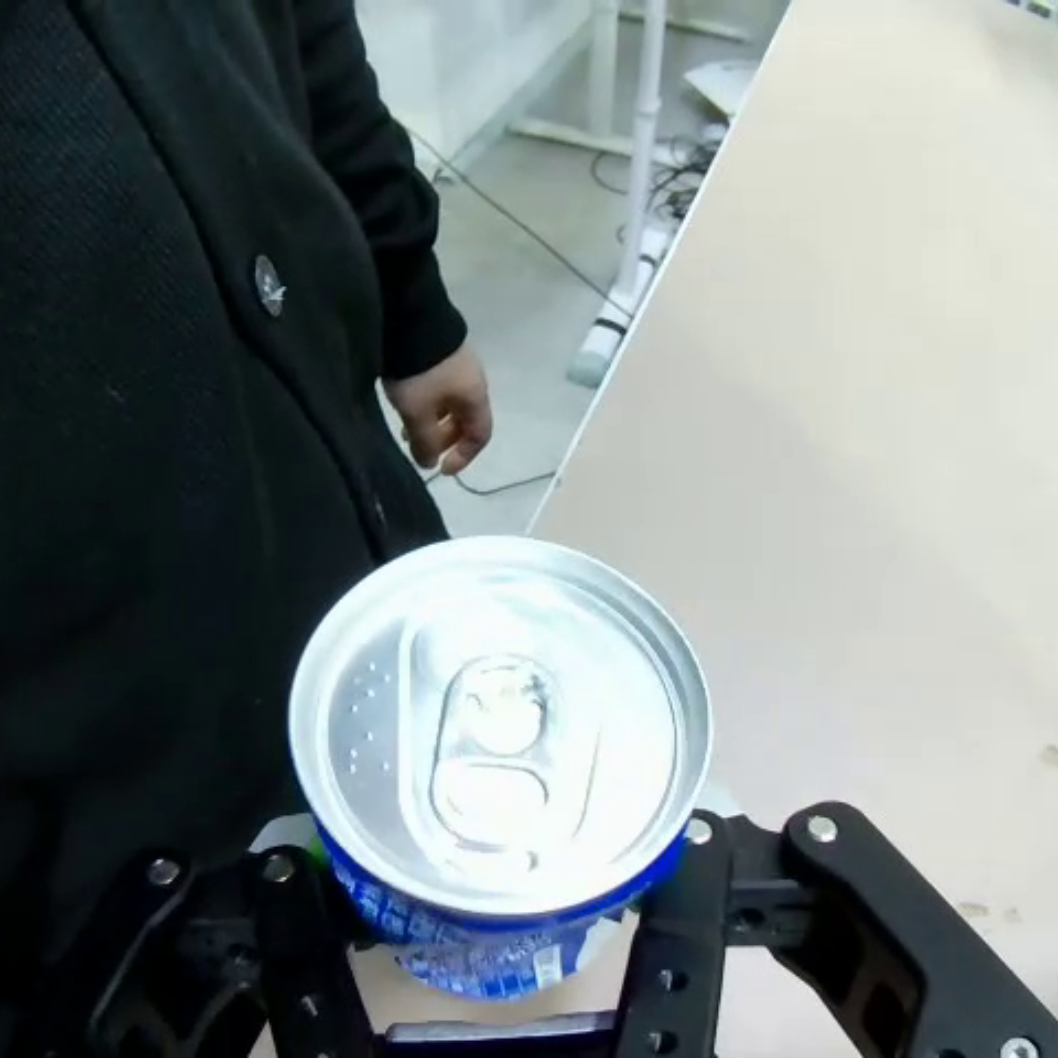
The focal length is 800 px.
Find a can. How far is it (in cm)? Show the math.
Position in the image: (499, 726)
Edge pixels: (350, 894), (648, 596)
Apparent size = sqrt((648 - 350)**2 + (894 - 596)**2) = 421 px
True size ~ 5.6 cm
Distance from the camera = focal length * true size / apparent size = 800 * 5.6 / 421 = 10.6 cm
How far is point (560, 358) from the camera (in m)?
1.48
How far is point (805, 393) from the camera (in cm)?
28.1
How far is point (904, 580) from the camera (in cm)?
23.9
